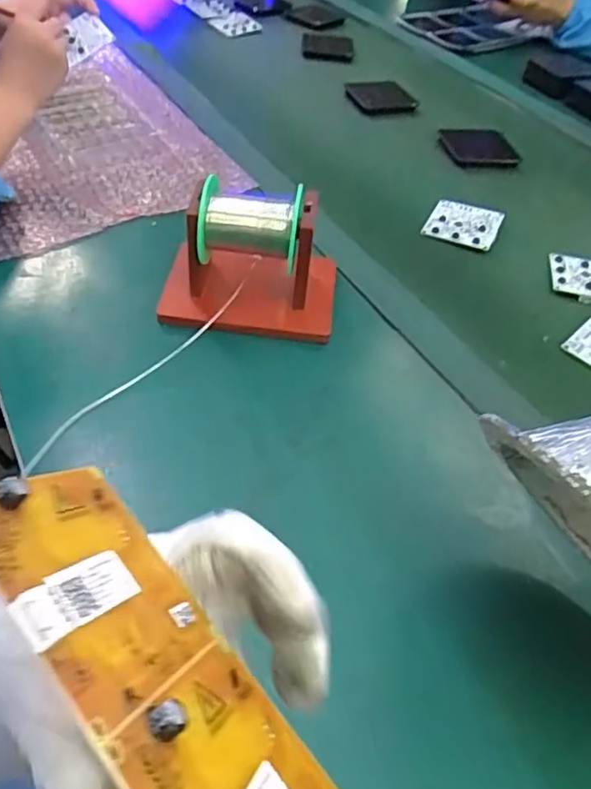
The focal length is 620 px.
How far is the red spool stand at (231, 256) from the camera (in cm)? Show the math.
Endpoints: (157, 302), (334, 301)
Physical size ≈ 13.8 cm
Apparent size = √((334 - 157)² + (302 - 301)²) = 177 px
Depth = focal length · physical size / apparent size = 620 · 13.8 / 177 = 48.3 cm
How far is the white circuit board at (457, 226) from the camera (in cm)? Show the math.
Endpoints: (428, 216), (498, 235)
Physical size ≈ 7.2 cm
Apparent size = √((498 - 428)² + (235 - 216)²) = 73 px
Depth = focal length · physical size / apparent size = 620 · 7.2 / 73 = 61.2 cm
